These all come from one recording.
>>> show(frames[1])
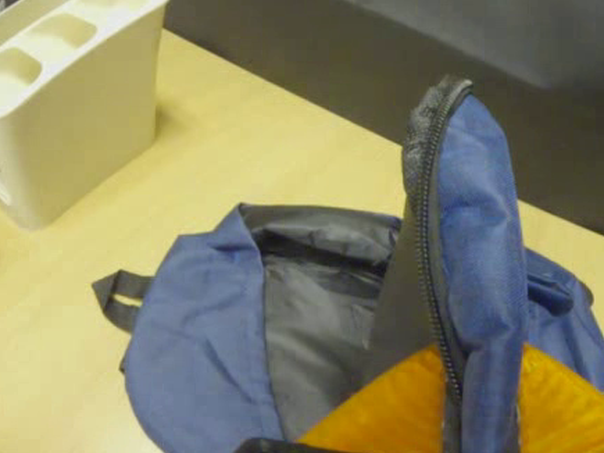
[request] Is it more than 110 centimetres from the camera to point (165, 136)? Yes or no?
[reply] no
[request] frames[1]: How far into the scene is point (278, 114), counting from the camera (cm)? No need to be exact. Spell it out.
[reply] sixty-four centimetres
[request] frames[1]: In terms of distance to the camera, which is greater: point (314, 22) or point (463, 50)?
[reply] point (314, 22)
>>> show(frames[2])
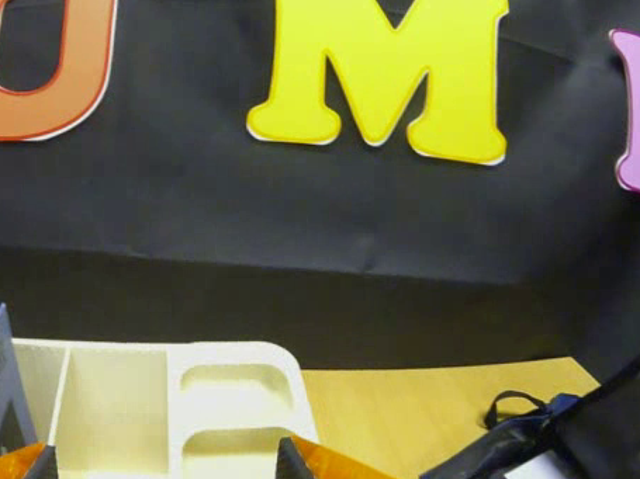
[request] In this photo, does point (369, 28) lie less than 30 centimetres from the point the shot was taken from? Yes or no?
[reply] no
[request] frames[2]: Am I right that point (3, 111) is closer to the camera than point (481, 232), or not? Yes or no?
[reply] yes
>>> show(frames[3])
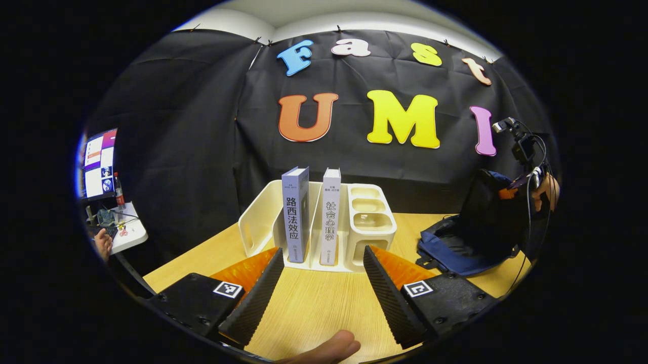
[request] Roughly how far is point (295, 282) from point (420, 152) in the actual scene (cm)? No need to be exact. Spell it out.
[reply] seventy-one centimetres
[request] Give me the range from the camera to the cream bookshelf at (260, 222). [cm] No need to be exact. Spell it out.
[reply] forty centimetres
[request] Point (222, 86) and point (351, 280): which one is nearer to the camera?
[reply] point (351, 280)
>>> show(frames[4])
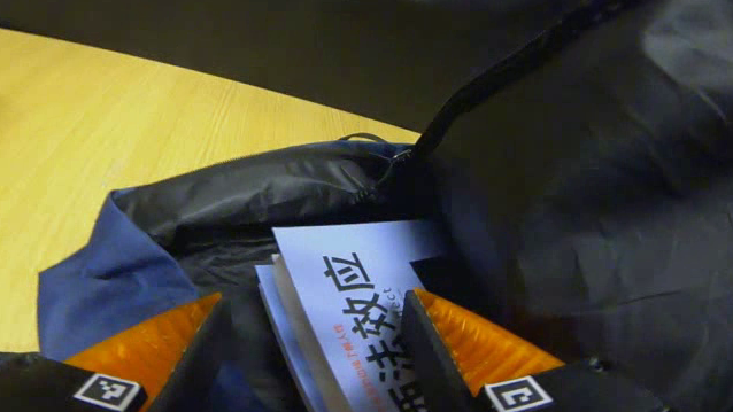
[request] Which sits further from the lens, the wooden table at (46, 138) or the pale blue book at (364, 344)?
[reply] the wooden table
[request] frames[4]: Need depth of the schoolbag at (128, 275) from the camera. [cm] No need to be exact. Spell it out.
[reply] fourteen centimetres
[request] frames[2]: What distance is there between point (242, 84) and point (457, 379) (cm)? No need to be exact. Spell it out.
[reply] fifty-six centimetres
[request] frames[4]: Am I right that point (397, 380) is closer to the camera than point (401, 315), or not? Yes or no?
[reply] yes
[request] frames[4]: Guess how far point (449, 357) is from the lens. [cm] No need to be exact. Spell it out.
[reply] ten centimetres
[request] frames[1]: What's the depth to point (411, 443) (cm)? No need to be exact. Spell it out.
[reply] nine centimetres
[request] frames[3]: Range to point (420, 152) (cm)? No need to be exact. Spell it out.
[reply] sixty-one centimetres
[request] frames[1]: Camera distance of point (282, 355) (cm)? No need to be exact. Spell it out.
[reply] thirty-four centimetres
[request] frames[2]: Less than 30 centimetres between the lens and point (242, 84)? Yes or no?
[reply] no
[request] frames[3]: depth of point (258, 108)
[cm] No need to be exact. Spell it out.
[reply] seventy-three centimetres
